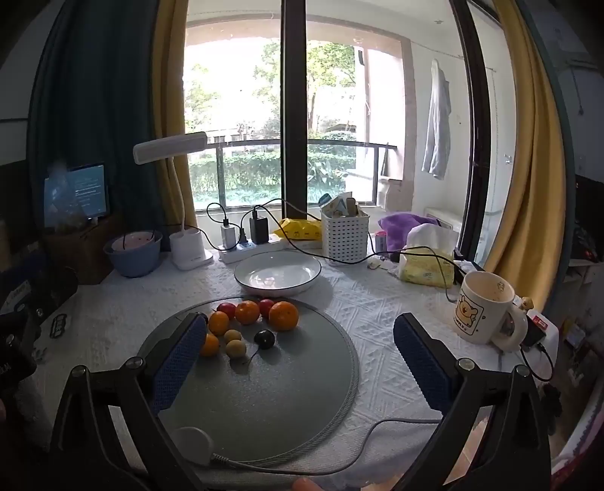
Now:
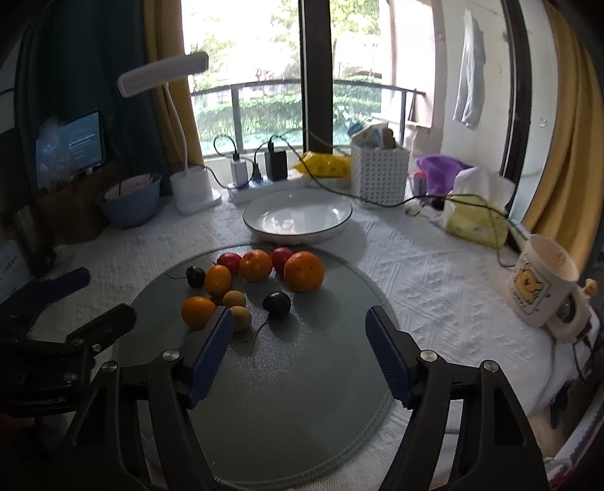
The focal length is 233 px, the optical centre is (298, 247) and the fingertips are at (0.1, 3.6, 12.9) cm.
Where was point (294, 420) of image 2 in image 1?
[280, 416]
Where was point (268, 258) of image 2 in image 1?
[257, 306]
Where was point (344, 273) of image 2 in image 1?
[314, 317]
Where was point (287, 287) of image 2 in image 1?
[271, 328]
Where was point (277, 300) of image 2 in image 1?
[264, 335]
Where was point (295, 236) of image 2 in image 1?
[276, 290]
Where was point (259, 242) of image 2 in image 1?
[248, 295]
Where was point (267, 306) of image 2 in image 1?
[257, 340]
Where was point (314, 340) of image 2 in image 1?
[292, 363]
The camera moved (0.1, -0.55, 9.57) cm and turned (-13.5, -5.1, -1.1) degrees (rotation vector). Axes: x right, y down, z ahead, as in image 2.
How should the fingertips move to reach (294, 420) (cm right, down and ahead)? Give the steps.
In image 1: (280, 416)
Lens distortion: large, but it has little effect on this depth
With the camera's turn undone = (280, 416) rotated by (13.5, 5.1, 1.1) degrees = (299, 343)
Shift in y = 343 - 420 = -77 px
Pixels from centre = 343 - 247 = 96 px
Depth = (focal length * move down - pixels from centre * move ahead) / shift = (233 * (-0.55) - 96 * 9.57) / (-77) = (-128.15 - 918.72) / (-77) = -1046.87 / (-77) = 13.6 cm
Right of the camera ~ -0.3 cm
Down from the camera ~ 12.7 cm
Offset = (right, down, depth) - fingertips = (-0.3, 12.7, 13.6) - (0.1, 3.6, 12.9) = (-0.4, 9.1, 0.7) cm
If I closed now, would that point be between the fingertips? no
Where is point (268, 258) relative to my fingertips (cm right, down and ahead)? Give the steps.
In image 1: (257, 306)
Lens distortion: too large to triangulate
Depth by eye ~ 26.7 cm
Right of the camera = (x - centre x) * depth / focal length = (268 - 298) * 26.7 / 233 = -3.4 cm
Down from the camera = (y - centre y) * depth / focal length = (258 - 247) * 26.7 / 233 = 1.3 cm
Offset = (right, down, depth) - fingertips = (-3.4, 1.3, 26.7) - (0.1, 3.6, 12.9) = (-3.5, -2.3, 13.8) cm
If I closed now, would that point be between the fingertips? no
